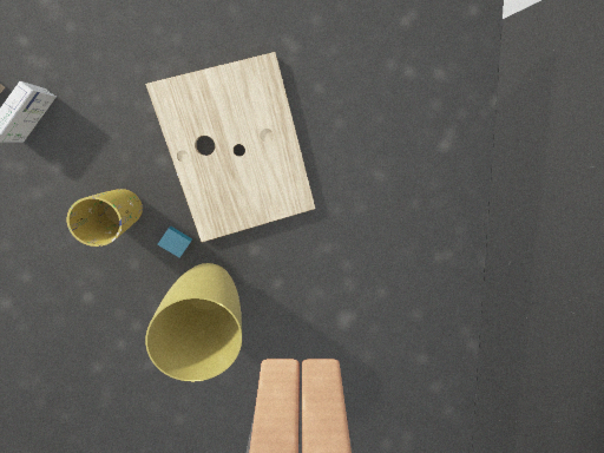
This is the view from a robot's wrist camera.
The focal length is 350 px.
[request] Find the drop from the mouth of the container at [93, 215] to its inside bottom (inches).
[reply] 3 inches
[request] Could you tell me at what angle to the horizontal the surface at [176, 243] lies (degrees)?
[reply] 0 degrees
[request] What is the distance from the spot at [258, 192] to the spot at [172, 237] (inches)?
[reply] 4 inches
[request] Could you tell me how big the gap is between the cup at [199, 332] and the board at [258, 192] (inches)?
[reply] 1 inch
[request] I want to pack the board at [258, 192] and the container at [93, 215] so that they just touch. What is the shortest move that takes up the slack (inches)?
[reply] 2 inches
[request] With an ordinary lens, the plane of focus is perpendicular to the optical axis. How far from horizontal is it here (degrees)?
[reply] 16 degrees
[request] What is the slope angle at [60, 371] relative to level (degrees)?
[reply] 0 degrees
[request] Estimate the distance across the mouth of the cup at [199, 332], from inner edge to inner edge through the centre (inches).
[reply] 3 inches
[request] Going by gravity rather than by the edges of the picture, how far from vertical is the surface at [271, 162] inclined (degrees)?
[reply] 90 degrees
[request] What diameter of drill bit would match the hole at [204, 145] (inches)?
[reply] 1 inch
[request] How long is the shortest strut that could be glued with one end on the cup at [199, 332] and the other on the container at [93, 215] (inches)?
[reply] 3 inches
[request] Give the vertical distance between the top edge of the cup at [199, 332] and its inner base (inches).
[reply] 5 inches
